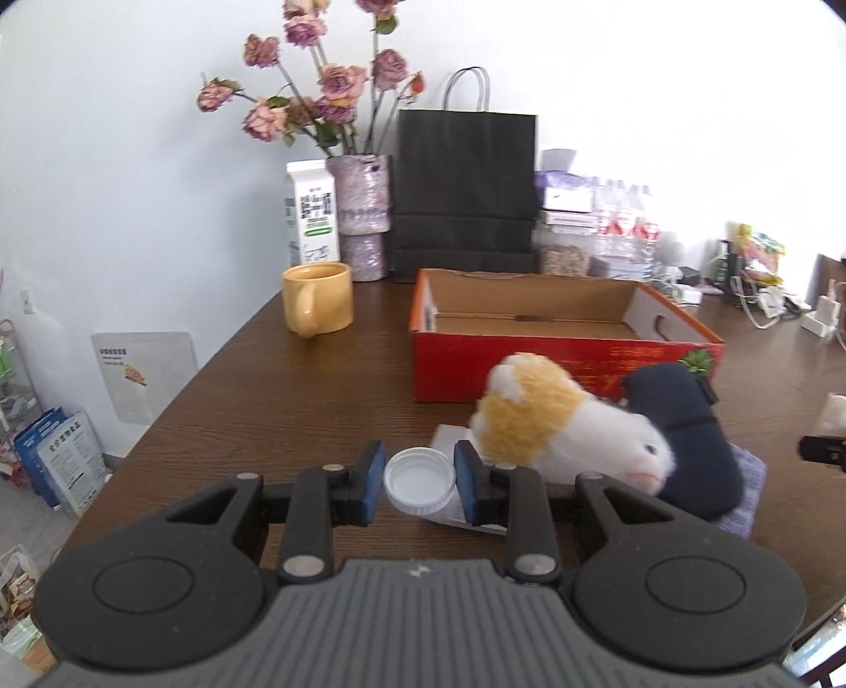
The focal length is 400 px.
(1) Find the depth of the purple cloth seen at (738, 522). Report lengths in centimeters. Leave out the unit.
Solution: 19
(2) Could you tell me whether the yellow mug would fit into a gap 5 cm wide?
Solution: no
